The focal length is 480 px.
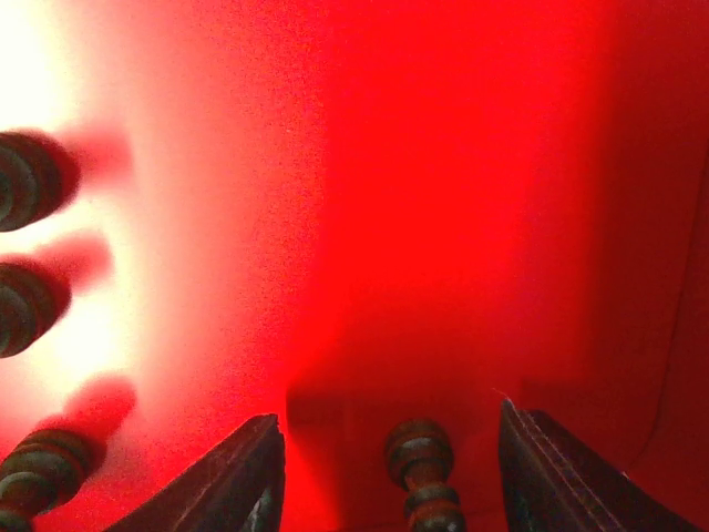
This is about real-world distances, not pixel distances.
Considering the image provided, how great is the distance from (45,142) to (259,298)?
0.144ft

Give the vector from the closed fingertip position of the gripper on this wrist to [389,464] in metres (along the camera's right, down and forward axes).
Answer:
(-0.002, 0.009, 0.009)

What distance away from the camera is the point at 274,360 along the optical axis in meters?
0.099

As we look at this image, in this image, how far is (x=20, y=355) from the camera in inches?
3.75

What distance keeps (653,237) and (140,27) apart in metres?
0.102

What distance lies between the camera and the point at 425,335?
98mm

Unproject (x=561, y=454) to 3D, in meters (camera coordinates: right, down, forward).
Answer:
(0.031, 0.028, 0.069)

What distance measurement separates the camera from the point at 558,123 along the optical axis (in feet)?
0.279

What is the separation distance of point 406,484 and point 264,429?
0.035 meters

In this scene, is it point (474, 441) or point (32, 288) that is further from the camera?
point (474, 441)

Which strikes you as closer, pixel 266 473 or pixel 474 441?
pixel 266 473

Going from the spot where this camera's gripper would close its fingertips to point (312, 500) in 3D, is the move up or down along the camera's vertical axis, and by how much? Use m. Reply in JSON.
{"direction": "down", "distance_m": 0.020}

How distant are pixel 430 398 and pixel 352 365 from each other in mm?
19

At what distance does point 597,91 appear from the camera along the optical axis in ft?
0.274

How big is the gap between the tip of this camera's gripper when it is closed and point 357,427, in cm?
1.4

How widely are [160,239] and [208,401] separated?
0.116 feet

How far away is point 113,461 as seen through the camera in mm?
104

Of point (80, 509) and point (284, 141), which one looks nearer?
point (284, 141)

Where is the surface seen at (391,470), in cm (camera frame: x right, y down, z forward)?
(0.8, 4.4, 10.2)

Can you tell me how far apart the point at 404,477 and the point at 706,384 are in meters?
0.065

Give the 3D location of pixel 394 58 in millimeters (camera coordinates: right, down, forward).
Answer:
(7, -35, 80)

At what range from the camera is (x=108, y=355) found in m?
0.096

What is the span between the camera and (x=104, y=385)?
0.098 meters

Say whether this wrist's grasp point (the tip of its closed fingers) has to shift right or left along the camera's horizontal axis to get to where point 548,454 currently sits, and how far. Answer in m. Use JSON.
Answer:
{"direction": "right", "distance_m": 0.021}

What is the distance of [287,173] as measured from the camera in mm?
86
